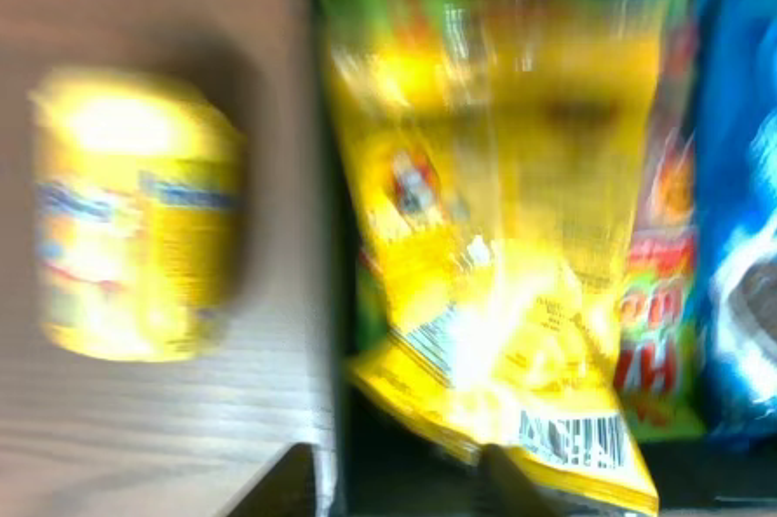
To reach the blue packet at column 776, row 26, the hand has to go right.
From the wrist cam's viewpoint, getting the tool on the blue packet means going up.
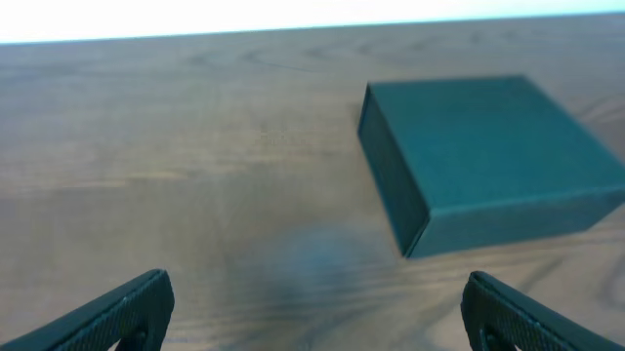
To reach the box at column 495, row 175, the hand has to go right.
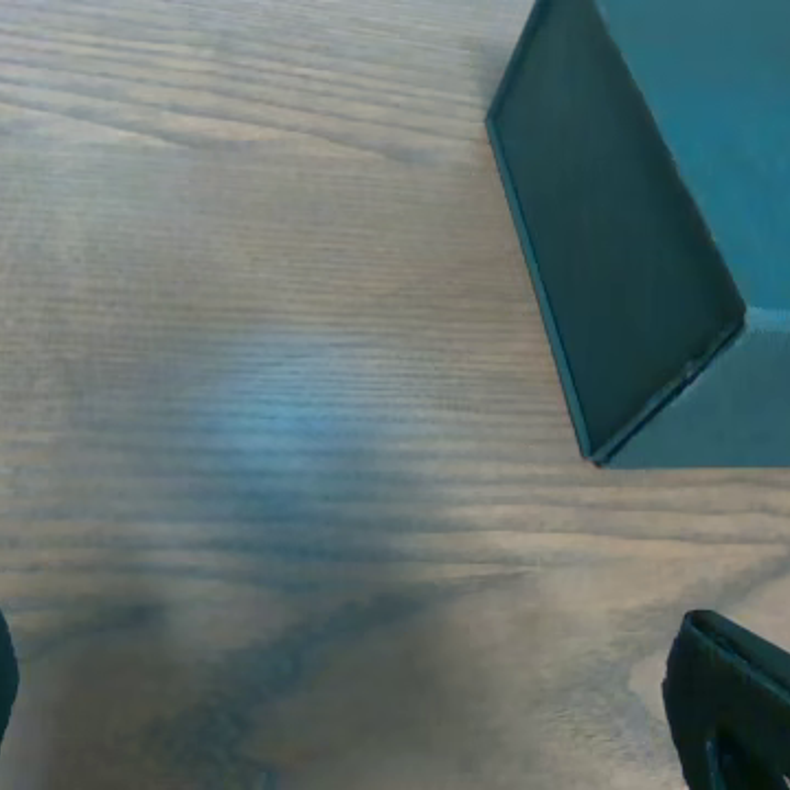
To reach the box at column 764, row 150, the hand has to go right.
